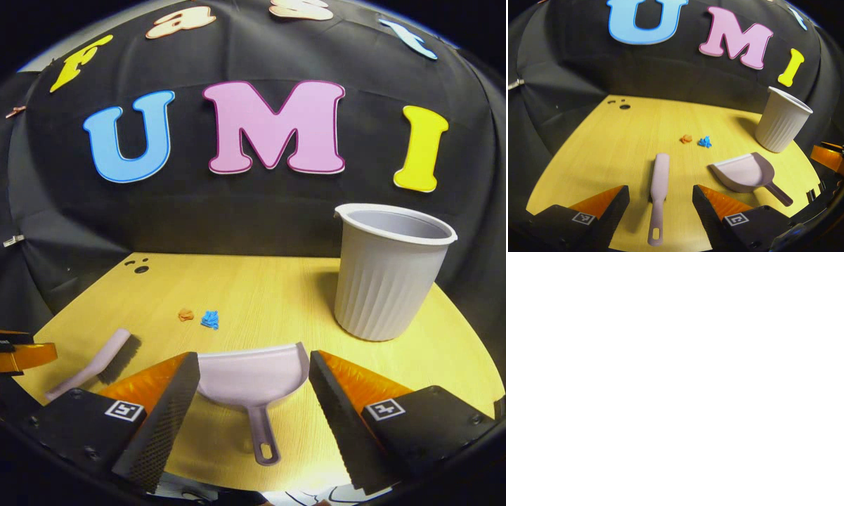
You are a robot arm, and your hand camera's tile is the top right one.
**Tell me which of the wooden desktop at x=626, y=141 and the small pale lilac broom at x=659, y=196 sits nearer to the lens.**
the small pale lilac broom

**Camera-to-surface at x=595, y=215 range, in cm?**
6.5 centimetres

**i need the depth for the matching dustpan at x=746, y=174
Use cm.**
34.3 centimetres

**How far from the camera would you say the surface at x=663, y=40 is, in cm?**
42.6 centimetres

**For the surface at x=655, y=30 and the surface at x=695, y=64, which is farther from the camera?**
the surface at x=695, y=64

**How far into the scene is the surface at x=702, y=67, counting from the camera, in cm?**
54.0 centimetres

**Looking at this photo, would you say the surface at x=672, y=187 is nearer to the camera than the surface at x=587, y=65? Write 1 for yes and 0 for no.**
1

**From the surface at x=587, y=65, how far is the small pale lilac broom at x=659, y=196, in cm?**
64.6 centimetres

